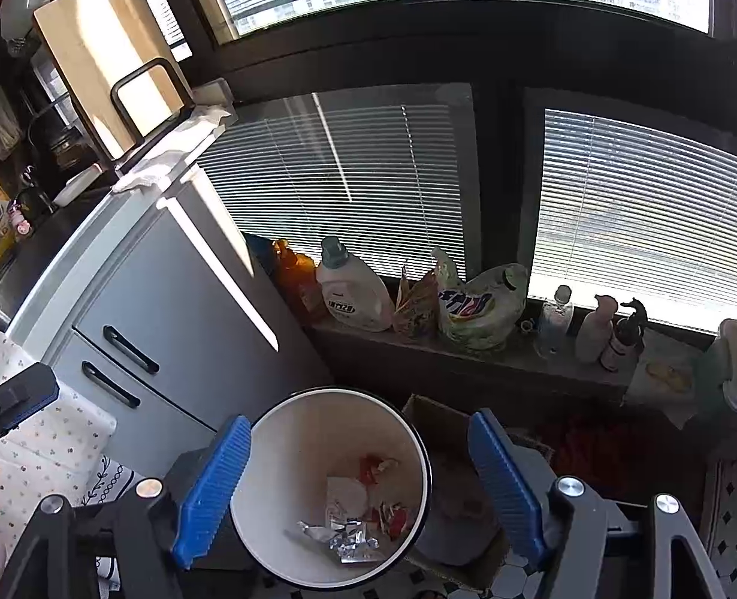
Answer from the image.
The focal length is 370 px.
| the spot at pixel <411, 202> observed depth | 67 centimeters |
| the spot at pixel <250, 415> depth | 76 centimeters |
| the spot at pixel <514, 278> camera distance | 60 centimeters |
